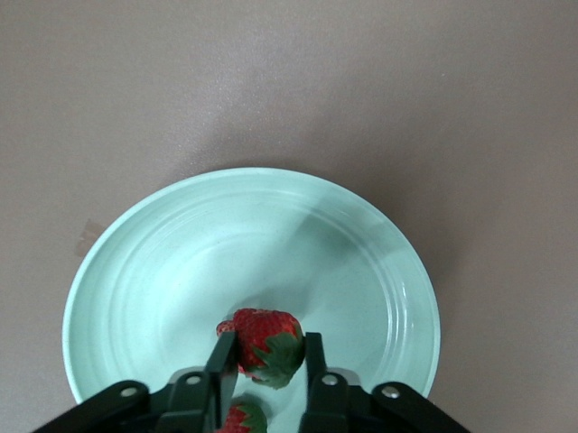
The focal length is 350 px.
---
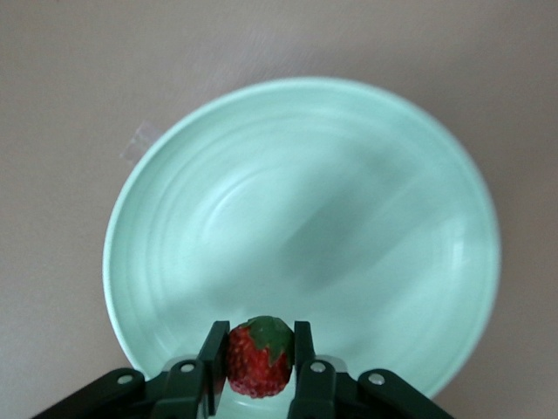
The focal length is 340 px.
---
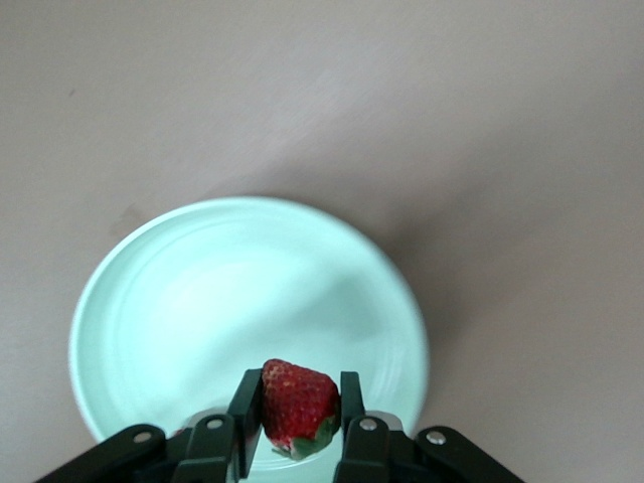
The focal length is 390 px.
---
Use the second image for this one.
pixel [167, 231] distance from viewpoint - 17.7 centimetres
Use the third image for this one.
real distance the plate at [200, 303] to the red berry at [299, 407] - 11.5 centimetres
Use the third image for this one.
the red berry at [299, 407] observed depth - 13.8 centimetres
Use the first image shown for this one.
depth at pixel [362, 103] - 18.6 centimetres
